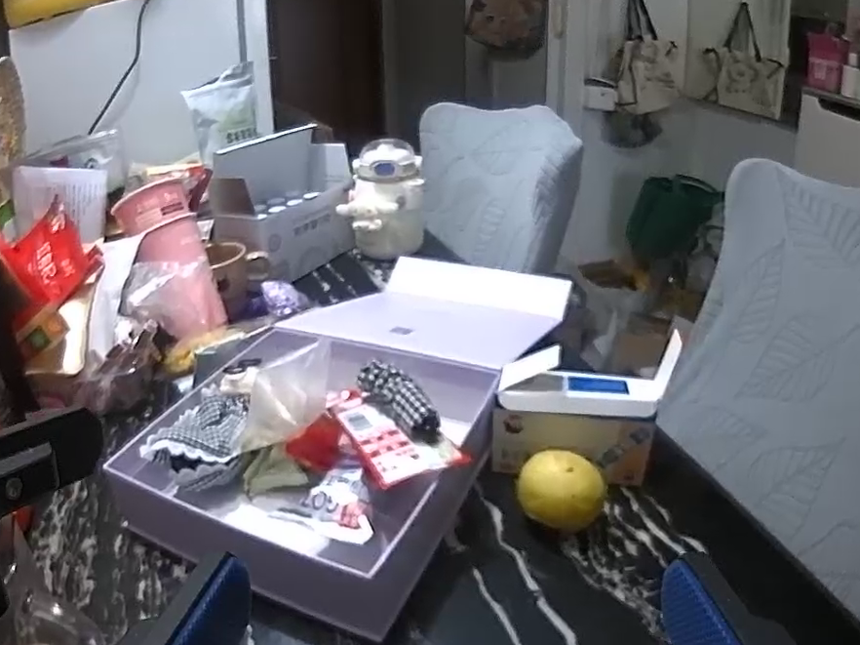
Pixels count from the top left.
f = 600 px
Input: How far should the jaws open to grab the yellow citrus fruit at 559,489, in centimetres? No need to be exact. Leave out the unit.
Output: 6
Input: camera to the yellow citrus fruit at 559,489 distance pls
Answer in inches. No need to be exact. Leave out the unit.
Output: 15
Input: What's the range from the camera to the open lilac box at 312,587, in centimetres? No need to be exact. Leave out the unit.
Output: 32
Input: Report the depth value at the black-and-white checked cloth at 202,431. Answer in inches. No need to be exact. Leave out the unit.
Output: 16
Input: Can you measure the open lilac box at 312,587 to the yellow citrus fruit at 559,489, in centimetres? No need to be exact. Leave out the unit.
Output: 16
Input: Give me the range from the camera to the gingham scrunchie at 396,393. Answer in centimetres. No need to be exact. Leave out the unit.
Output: 40
